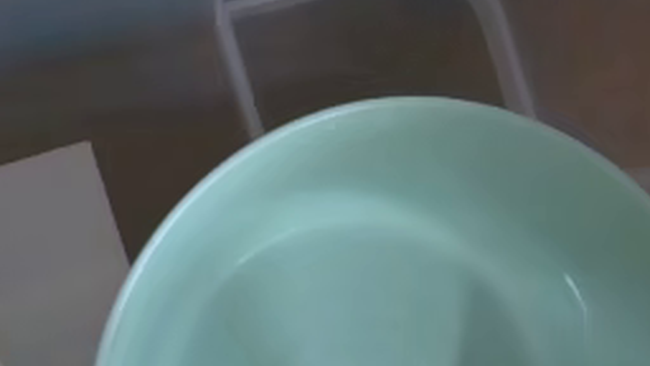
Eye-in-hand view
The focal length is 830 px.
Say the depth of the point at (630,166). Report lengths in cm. around 24.7 cm
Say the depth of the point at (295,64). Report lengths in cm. around 22.7 cm
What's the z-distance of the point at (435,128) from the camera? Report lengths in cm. around 17.5 cm
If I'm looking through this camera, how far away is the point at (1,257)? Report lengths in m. around 0.196 m
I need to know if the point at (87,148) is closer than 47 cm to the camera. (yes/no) yes
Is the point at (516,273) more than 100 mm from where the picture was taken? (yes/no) yes
